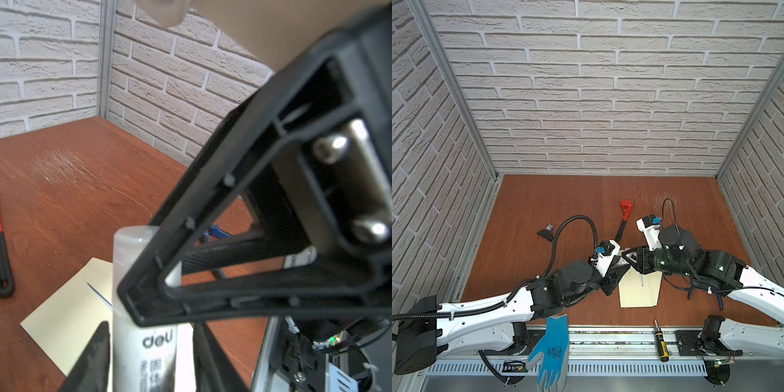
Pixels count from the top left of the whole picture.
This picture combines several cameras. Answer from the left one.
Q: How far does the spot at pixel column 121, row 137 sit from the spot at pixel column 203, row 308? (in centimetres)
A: 70.2 cm
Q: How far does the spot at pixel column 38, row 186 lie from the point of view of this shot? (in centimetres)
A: 41.7 cm
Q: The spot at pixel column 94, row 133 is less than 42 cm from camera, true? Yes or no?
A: No
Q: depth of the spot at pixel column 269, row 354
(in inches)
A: 13.5 in
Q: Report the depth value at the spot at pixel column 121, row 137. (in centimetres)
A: 69.2 cm
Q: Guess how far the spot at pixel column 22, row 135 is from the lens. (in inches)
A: 20.7 in
